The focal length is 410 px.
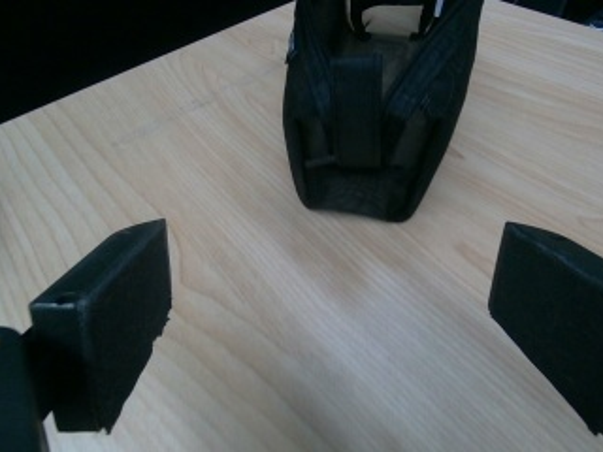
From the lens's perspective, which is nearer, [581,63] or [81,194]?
[81,194]

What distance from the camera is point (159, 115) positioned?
272 millimetres

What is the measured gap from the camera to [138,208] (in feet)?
0.713

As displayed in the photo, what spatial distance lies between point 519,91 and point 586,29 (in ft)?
0.369

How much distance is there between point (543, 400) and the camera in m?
0.147

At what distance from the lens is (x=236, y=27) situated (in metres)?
0.353

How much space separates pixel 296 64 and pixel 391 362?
0.424ft

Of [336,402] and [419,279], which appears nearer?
[336,402]

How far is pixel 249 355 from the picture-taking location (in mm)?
162

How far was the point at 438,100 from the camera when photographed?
16.2cm

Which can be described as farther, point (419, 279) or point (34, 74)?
point (34, 74)

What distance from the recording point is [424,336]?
0.540ft

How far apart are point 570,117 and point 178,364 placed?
10.21 inches

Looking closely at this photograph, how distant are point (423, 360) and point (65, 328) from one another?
0.133 m

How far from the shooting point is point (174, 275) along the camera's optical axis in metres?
0.188

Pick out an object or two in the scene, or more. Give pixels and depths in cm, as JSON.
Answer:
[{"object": "black pouch", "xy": [375, 104], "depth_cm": 15.1}]

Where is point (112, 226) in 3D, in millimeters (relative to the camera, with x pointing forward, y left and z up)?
(209, 98, 0)

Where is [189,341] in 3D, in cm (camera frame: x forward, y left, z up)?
(16.7, 4.6, -4.8)
